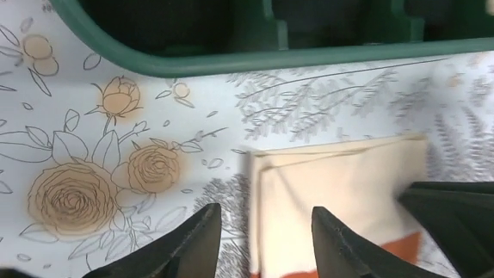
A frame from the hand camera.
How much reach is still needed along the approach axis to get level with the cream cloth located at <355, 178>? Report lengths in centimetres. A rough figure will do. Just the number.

7

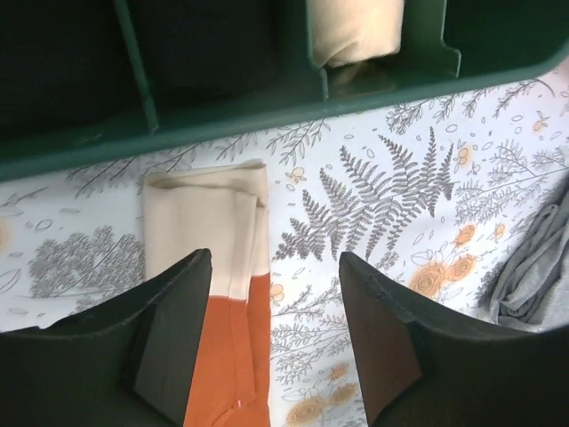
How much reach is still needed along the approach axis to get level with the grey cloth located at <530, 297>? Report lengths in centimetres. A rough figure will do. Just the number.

8

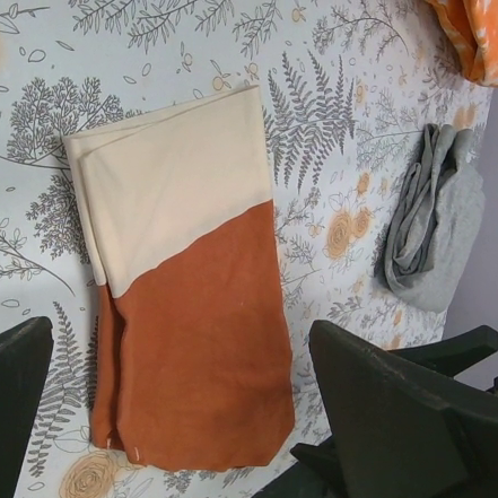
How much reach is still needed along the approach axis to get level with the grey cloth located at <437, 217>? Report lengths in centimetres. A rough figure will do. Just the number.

25

